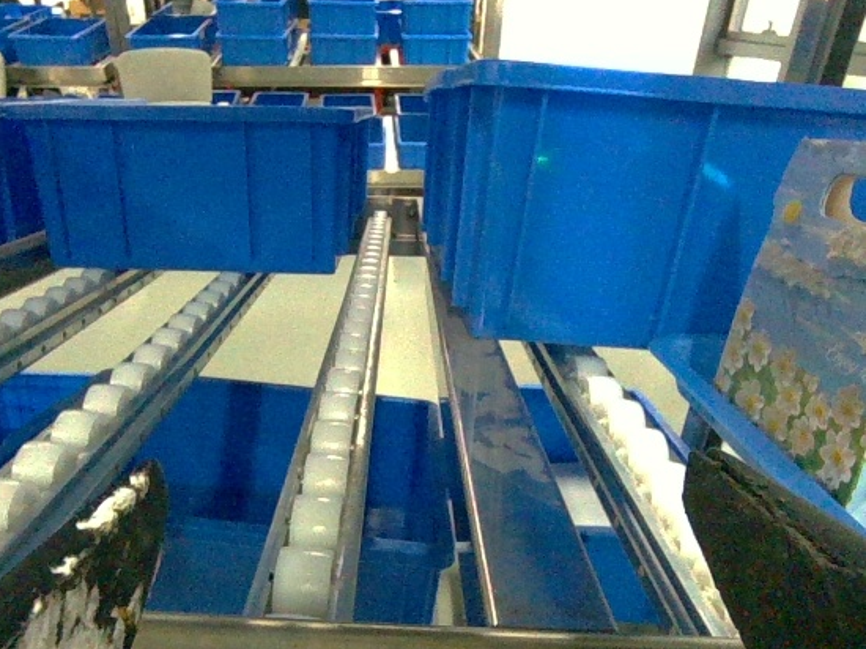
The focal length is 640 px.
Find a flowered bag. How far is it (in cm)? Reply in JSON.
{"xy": [803, 355], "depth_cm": 28.4}
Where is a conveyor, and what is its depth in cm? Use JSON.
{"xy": [331, 465], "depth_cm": 32.1}
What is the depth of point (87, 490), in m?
0.333
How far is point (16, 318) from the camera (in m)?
0.523
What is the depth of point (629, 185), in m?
0.380
